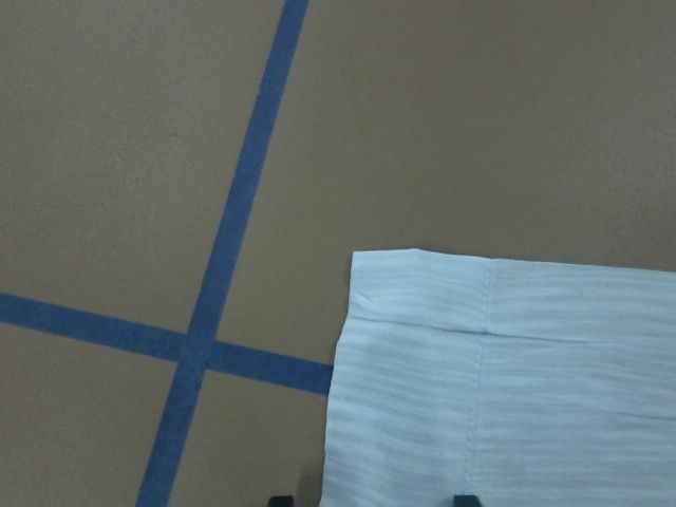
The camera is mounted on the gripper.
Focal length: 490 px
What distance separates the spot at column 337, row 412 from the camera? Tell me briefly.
About 16.3 cm from the camera.
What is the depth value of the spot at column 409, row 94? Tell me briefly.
Estimated at 19.7 cm.
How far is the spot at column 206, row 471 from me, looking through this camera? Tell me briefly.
Looks like 15.9 cm.
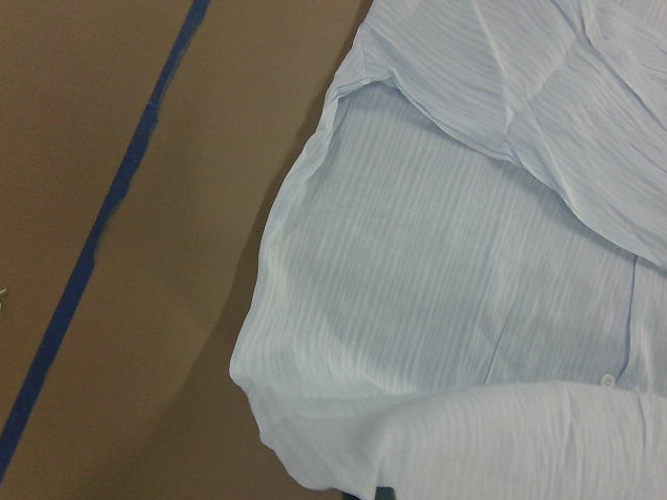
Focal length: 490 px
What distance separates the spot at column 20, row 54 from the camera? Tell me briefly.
About 27.8 cm from the camera.
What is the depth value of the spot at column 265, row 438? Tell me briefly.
Estimated at 23.0 cm.
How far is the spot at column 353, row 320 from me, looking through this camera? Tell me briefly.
Looks like 30.9 cm.
